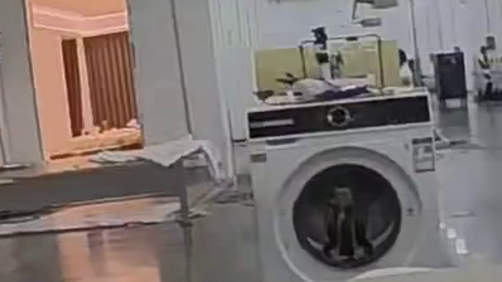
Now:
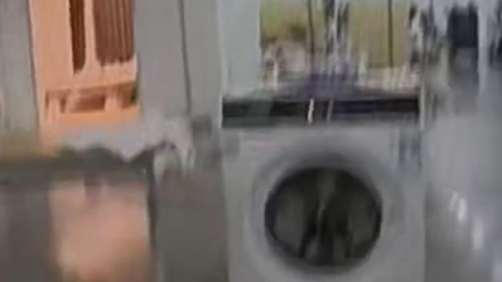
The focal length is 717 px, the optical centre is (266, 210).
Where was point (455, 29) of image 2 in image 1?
[443, 74]
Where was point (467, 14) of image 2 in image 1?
[453, 59]
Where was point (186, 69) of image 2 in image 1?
[187, 122]
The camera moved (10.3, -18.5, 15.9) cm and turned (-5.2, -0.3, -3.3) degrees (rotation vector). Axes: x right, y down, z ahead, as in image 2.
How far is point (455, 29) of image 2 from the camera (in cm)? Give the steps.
In image 1: (443, 74)
Lens distortion: too large to triangulate
Depth ≈ 803.3 cm
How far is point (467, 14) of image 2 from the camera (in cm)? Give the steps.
In image 1: (453, 59)
Lens distortion: too large to triangulate
Depth ≈ 796.8 cm
